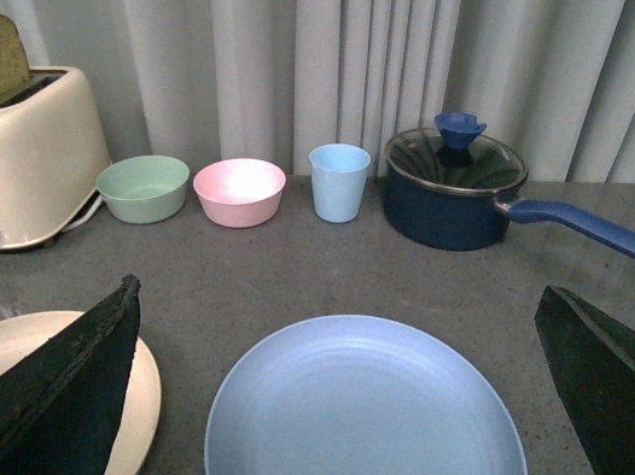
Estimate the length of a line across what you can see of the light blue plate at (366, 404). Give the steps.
Physical span ≈ 21.2 cm
Opposite edges: (216, 394), (497, 394)
Span in the image = 497 - 216 = 281 px
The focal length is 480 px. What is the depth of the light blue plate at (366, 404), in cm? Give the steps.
Depth = focal length × physical span / span in the image = 480 × 21.2 / 281 = 36.2 cm
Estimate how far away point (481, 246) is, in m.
0.563
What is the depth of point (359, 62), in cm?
61.1
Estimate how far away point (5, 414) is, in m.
0.064
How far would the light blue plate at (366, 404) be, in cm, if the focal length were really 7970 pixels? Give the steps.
Depth = focal length × physical span / span in the image = 7970 × 21.2 / 281 = 601.3 cm
